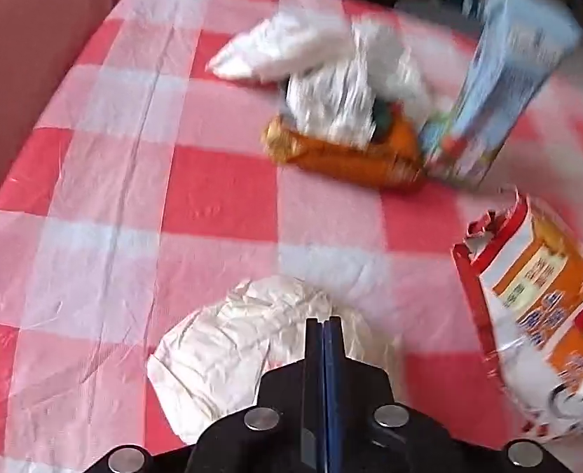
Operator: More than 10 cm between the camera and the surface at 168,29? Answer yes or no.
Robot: yes
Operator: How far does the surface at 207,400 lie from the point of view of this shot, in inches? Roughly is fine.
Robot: Seen from the camera, the surface at 207,400 lies at a depth of 6 in.
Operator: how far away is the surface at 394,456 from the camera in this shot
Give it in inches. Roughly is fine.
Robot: In this image, the depth of the surface at 394,456 is roughly 3 in.
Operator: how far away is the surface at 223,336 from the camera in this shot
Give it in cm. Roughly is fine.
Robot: The camera sees the surface at 223,336 at a depth of 16 cm.
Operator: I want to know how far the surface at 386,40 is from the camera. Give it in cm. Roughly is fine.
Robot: Relative to the camera, the surface at 386,40 sits at a depth of 23 cm.
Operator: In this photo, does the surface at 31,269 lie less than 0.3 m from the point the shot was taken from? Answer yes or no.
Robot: yes
